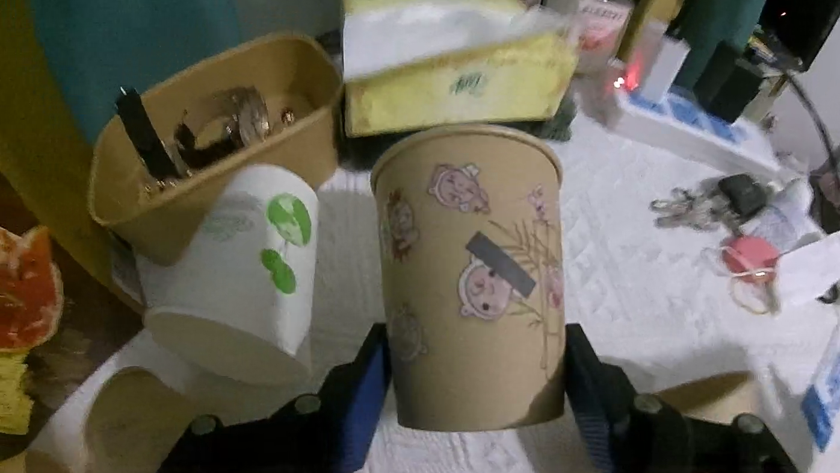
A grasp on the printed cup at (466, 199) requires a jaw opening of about 5.8 centimetres.
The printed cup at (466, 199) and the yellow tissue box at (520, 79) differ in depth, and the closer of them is the printed cup.
